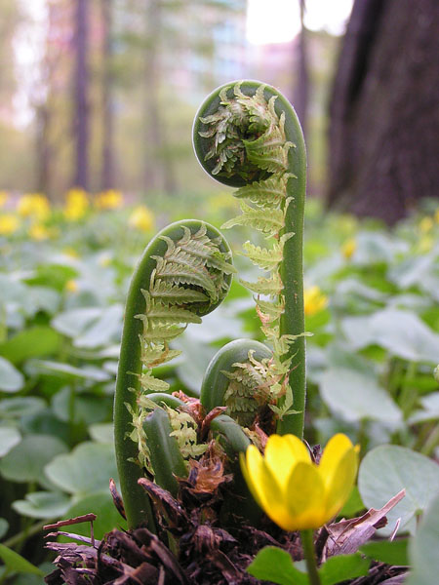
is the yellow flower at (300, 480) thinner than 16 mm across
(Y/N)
N

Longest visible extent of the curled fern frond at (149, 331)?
96 mm

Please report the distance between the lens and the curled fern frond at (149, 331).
279 mm

